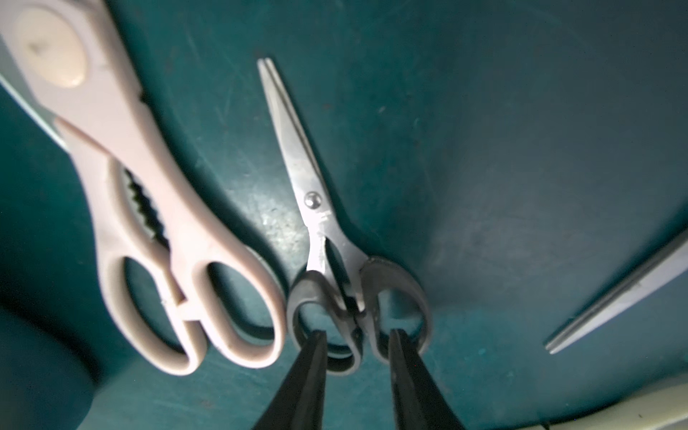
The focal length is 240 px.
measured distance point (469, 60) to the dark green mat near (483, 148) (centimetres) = 2.5
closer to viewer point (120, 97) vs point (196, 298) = point (120, 97)
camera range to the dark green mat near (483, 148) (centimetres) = 7.9
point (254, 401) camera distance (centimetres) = 13.5
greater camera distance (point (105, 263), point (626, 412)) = point (626, 412)
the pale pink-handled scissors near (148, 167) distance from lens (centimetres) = 7.5
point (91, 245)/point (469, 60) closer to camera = point (469, 60)
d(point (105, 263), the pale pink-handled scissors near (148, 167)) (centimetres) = 4.7
